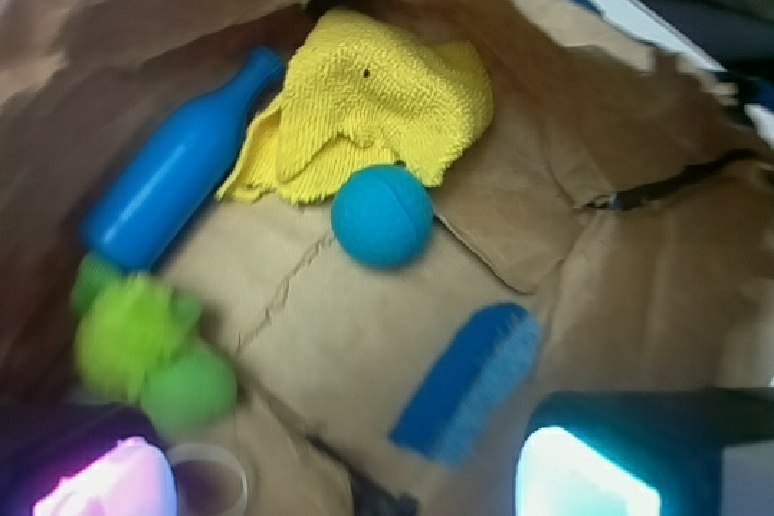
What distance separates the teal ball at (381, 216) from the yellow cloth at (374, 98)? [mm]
53

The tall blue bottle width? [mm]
34

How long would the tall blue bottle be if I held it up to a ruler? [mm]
112

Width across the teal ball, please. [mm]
38

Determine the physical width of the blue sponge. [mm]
30

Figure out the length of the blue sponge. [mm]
70

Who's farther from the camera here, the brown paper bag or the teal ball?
teal ball

